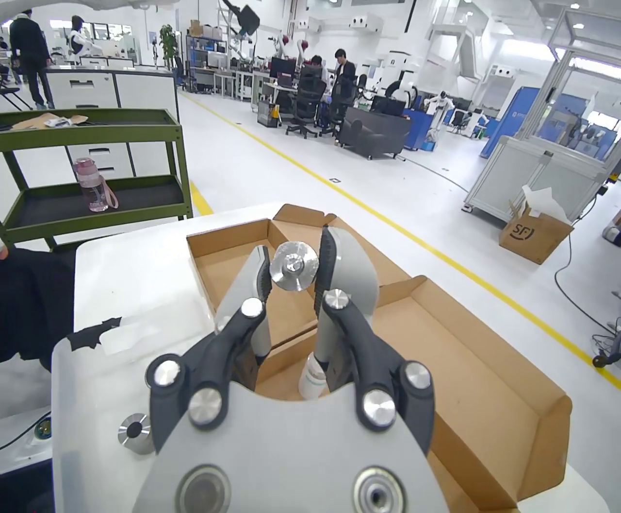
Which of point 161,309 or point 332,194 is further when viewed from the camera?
point 332,194

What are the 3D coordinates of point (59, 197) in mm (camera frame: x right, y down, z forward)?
(-1088, -207, 962)

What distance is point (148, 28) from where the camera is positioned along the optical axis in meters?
4.68

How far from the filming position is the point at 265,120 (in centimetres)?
410.5

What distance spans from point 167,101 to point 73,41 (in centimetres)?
353.8

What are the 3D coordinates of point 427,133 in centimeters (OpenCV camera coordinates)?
(216.5, -195.1, 399.2)

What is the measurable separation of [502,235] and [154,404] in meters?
2.56

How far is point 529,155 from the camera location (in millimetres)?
1802

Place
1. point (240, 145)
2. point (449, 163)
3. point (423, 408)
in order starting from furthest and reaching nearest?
point (449, 163)
point (240, 145)
point (423, 408)

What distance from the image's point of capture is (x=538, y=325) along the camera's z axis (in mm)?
1255

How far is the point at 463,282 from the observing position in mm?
1484

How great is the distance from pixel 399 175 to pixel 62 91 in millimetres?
3158

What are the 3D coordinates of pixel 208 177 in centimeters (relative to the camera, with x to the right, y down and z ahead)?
(-93.4, -65.1, 224.6)

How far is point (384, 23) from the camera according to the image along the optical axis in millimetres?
4885

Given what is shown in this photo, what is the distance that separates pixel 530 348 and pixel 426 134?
381.8cm

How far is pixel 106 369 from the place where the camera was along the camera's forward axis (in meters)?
0.35

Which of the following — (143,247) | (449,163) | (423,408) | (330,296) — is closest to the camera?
(423,408)

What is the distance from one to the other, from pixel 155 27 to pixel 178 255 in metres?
7.06

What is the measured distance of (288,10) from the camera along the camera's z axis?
18.222 feet

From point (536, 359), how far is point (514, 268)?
84.3cm

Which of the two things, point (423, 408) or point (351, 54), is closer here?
point (423, 408)

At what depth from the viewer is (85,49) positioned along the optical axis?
306.0 cm

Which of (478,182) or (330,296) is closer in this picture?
(330,296)
